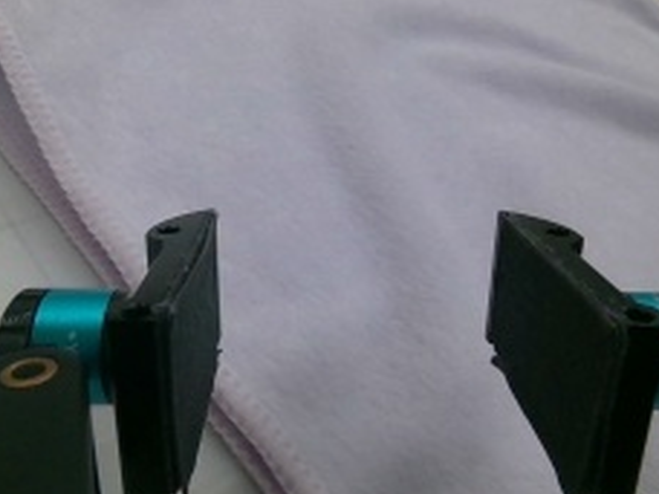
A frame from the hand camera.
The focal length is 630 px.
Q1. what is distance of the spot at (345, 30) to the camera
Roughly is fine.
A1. 23 centimeters

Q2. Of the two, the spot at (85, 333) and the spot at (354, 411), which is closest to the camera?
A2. the spot at (85, 333)

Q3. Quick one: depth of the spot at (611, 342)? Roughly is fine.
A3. 7 centimeters

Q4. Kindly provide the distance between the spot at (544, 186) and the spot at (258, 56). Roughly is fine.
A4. 10 centimeters

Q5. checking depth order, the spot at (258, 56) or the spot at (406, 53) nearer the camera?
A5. the spot at (258, 56)

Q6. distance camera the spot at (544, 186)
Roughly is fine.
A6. 21 centimeters

